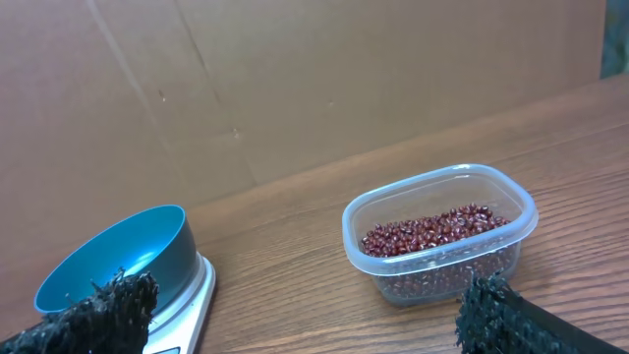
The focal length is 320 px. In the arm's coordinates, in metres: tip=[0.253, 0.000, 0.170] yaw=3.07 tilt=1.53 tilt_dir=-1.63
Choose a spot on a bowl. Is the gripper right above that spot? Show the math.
Bowl: at (427, 275)
Spot straight below the gripper: below the picture
Offset right in the picture: about 0.050 m
Offset up in the picture: about 0.126 m
Picture right, in the arm's axes = (cos(yaw), sin(yaw)) = (cos(3.07), sin(3.07)) = (-0.997, 0.072)
Picture up, in the arm's axes = (-sin(yaw), cos(yaw)) = (-0.072, -0.997)
Move = offset right * picture right + offset up * picture up = 0.050 * (-0.997, 0.072) + 0.126 * (-0.072, -0.997) = (-0.059, -0.122) m
Target = tip + move = (0.253, 0.000) + (-0.059, -0.122) = (0.194, -0.122) m
Length of the move = sqrt((-0.059)^2 + (-0.122)^2) = 0.136 m
Lined up (within 0.02 m)? 0.136 >= 0.02, so no
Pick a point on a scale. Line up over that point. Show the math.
Scale: at (175, 325)
Spot straight below the gripper: below the picture
Offset right in the picture: about -0.212 m
Offset up in the picture: about 0.160 m
Picture right, in the arm's axes = (cos(yaw), sin(yaw)) = (cos(3.07), sin(3.07)) = (-0.997, 0.072)
Picture up, in the arm's axes = (-sin(yaw), cos(yaw)) = (-0.072, -0.997)
Move = offset right * picture right + offset up * picture up = -0.212 * (-0.997, 0.072) + 0.160 * (-0.072, -0.997) = (0.200, -0.175) m
Target = tip + move = (0.253, 0.000) + (0.200, -0.175) = (0.453, -0.175) m
Length of the move = sqrt(0.200^2 + (-0.175)^2) = 0.266 m
Lined up already (within 0.02 m)? 0.266 >= 0.02, so no
